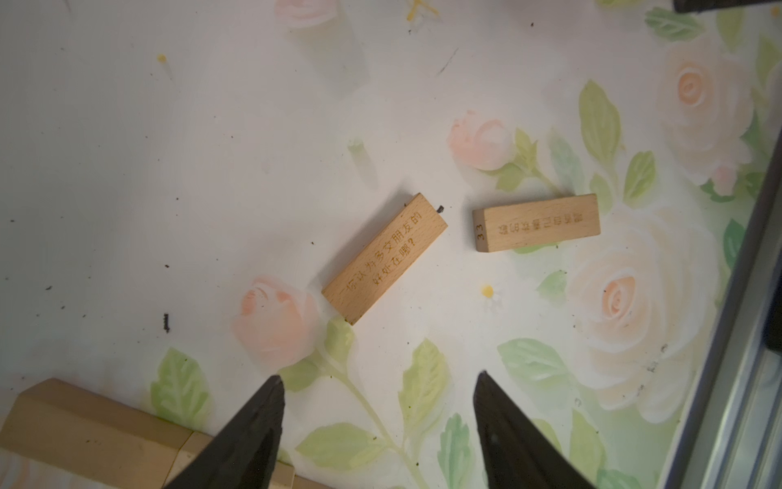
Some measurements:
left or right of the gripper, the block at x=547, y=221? right
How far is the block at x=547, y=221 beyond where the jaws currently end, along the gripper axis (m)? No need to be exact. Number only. 0.09
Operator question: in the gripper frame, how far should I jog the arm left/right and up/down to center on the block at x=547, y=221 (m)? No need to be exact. right 0.10, then up 0.02
